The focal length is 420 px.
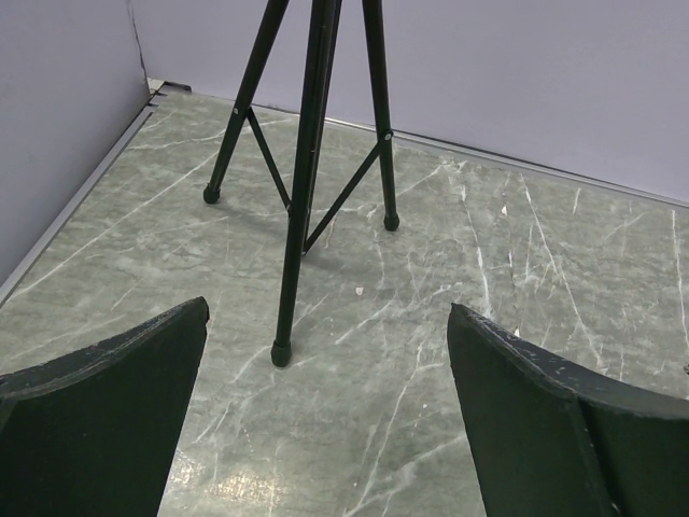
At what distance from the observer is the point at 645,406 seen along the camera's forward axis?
61 millimetres

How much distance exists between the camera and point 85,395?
0.08 m

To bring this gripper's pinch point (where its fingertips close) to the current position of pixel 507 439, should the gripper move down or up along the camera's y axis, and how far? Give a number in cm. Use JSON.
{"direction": "down", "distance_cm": 2.3}

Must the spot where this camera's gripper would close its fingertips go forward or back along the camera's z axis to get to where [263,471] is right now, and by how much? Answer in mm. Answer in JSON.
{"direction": "forward", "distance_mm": 189}

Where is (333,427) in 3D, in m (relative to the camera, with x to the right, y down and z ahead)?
(-0.009, 0.145, 0.367)

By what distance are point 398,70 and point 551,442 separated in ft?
1.96

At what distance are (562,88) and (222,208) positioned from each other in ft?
1.57

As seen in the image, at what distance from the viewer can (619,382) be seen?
0.08m

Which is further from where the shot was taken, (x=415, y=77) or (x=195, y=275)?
(x=415, y=77)

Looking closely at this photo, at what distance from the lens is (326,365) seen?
0.40 metres

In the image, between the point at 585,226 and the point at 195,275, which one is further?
the point at 585,226

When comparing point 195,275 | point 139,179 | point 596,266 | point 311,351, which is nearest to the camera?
point 311,351

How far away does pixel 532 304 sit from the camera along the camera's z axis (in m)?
0.48

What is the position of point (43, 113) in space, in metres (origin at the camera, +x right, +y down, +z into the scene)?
(-0.318, -0.156, 0.442)

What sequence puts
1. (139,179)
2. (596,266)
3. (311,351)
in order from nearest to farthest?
1. (311,351)
2. (139,179)
3. (596,266)

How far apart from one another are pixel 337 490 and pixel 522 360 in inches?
11.75

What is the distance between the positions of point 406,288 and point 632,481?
412mm

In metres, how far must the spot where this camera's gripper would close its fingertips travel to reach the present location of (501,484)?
0.07

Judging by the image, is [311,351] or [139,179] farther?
[139,179]

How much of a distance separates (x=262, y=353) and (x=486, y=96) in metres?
0.47

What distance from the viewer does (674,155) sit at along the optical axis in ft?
2.00

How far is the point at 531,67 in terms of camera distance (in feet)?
1.81

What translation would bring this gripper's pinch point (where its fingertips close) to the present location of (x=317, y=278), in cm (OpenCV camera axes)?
(-2.2, 0.1, 30.9)

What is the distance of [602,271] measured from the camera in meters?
0.53

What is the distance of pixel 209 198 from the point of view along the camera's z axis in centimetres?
48.9

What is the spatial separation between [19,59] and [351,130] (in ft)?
1.29

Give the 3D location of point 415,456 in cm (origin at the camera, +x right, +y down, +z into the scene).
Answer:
(6.2, 16.9, 36.3)
